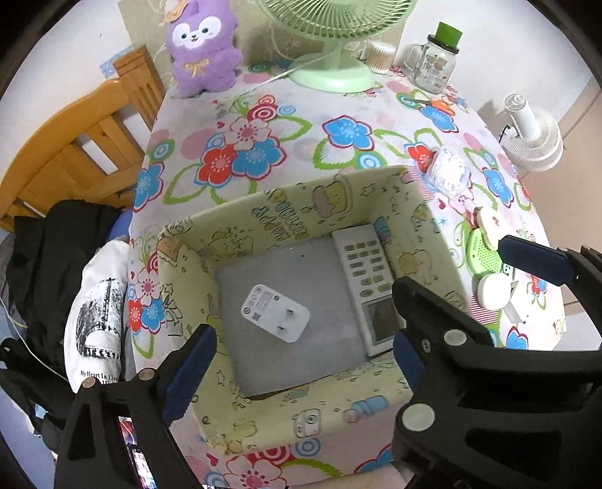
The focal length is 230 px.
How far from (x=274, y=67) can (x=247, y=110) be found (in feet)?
0.572

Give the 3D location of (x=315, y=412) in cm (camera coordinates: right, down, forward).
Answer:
(0.7, 9.0, 11.9)

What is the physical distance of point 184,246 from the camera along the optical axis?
0.157 meters

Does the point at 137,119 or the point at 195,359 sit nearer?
the point at 195,359

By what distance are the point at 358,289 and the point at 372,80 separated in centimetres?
42.6

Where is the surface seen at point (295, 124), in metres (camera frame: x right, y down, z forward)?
(-0.011, -0.205, 0.298)

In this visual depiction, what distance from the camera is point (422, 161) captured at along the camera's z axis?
0.286m

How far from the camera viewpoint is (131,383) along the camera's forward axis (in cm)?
6.1

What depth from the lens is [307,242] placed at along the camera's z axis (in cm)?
23.5

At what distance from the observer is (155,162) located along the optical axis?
0.908ft

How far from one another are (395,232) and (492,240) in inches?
6.93

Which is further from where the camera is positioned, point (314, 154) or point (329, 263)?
point (314, 154)

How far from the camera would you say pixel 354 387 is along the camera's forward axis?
13.5cm

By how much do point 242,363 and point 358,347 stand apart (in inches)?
4.37

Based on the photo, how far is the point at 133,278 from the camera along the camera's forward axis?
8.91 inches

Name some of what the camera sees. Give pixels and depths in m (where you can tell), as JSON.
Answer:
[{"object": "remote control", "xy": [367, 286], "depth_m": 0.203}, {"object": "table", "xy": [263, 113], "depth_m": 0.306}, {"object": "white charger", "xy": [275, 313], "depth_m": 0.160}, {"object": "yellow cartoon-print box", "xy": [286, 417], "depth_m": 0.121}, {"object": "white bag", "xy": [99, 319]}]

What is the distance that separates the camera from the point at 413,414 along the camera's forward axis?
1.54 inches
